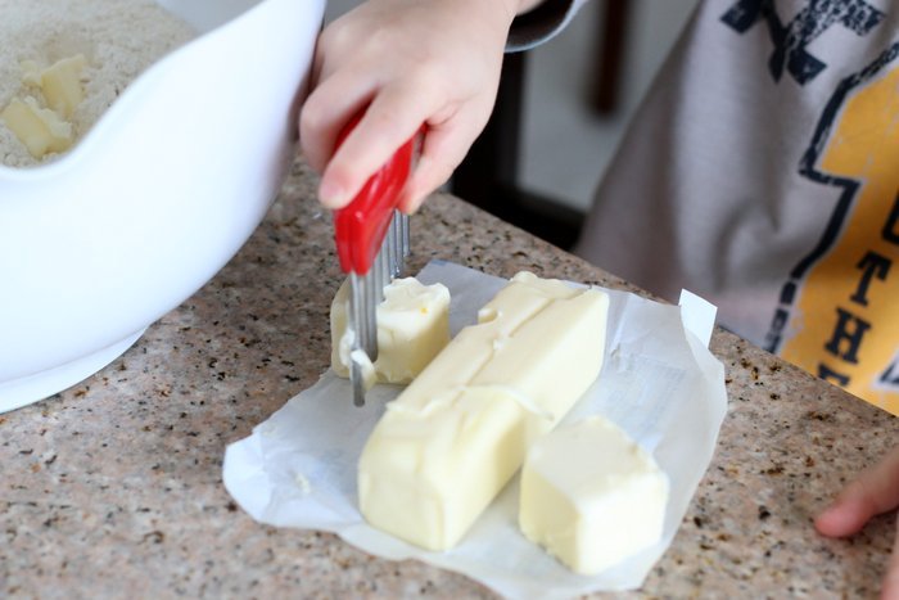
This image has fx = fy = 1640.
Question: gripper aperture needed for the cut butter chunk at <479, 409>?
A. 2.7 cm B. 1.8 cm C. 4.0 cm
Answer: C.

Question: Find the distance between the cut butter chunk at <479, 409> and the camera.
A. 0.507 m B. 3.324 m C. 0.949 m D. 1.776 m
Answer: A.

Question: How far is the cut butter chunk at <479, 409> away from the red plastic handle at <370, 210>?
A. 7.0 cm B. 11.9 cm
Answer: A.

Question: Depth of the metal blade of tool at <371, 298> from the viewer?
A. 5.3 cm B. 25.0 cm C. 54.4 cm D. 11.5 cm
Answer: C.

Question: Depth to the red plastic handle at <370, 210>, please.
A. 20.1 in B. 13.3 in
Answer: A.

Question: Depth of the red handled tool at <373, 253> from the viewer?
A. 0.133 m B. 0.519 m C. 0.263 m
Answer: B.

